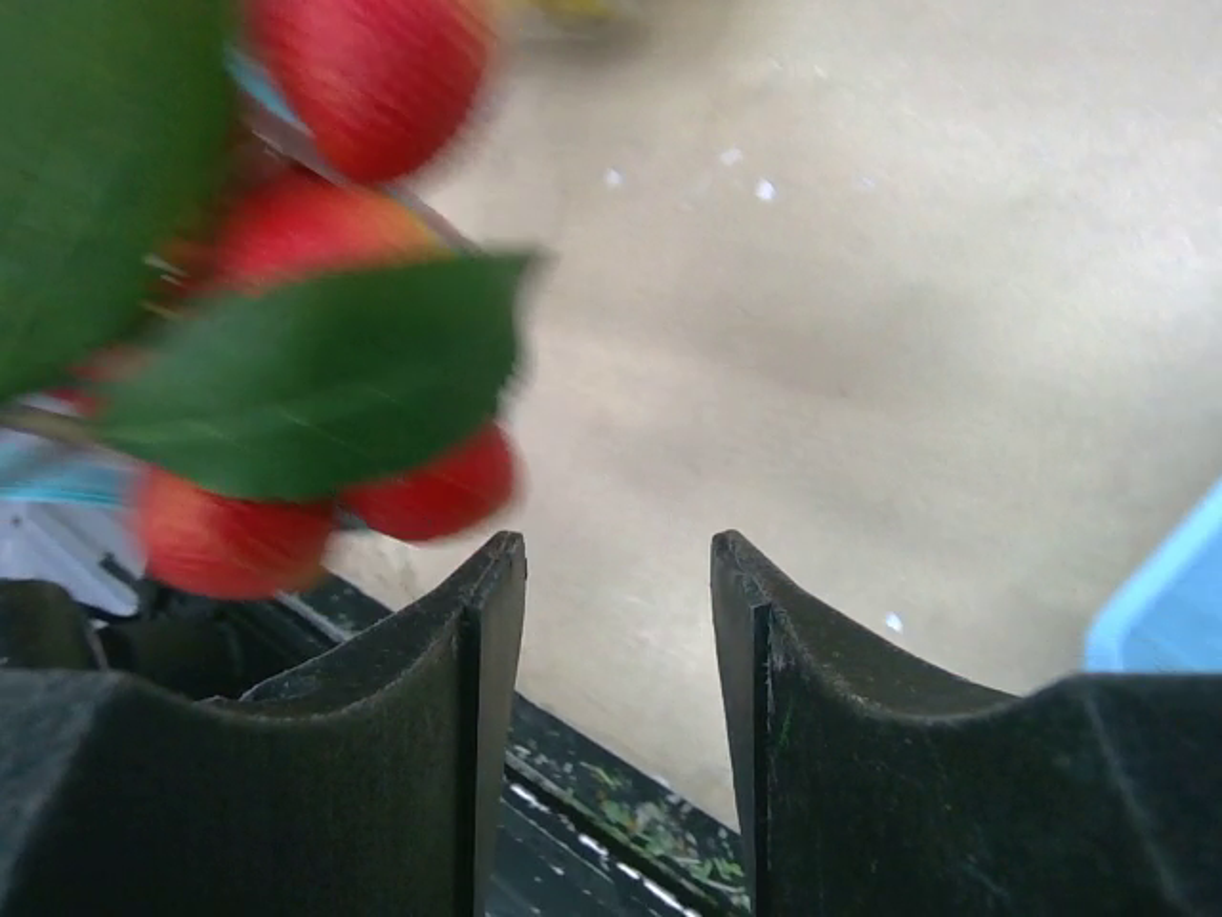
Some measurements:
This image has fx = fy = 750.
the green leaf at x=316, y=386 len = 6.3 cm
